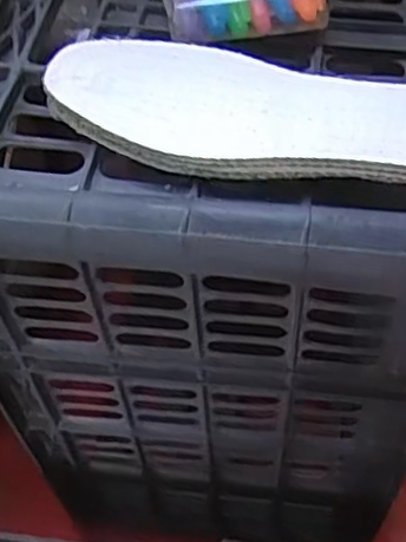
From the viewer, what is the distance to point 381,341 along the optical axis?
1.254 ft

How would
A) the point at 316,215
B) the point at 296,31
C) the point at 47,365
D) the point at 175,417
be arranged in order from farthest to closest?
the point at 175,417 → the point at 47,365 → the point at 296,31 → the point at 316,215

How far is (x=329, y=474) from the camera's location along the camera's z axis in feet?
1.795

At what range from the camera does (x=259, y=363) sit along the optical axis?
0.414 metres

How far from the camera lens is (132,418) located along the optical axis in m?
0.499

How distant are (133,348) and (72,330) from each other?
0.119ft

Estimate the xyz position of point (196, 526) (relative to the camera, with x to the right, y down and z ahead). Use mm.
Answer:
(-5, 233, 674)

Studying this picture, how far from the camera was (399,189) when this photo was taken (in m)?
0.326

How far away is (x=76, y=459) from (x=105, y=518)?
4.72 inches

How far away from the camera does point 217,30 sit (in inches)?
15.49

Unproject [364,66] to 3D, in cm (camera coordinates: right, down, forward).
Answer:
(9.0, -11.4, 39.5)

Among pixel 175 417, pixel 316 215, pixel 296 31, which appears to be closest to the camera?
pixel 316 215

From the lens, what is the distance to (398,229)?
0.304m

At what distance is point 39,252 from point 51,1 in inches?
6.73

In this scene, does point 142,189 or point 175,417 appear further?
point 175,417

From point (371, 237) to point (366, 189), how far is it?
34 millimetres

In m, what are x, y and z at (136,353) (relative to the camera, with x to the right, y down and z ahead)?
(-0.038, 0.047, 0.421)

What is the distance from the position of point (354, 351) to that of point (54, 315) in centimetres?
16.5

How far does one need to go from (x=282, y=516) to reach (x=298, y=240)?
0.407 m

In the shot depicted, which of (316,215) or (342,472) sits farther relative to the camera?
(342,472)

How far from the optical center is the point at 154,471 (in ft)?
1.901

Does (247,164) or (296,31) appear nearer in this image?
(247,164)

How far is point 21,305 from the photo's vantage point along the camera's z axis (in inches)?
15.65
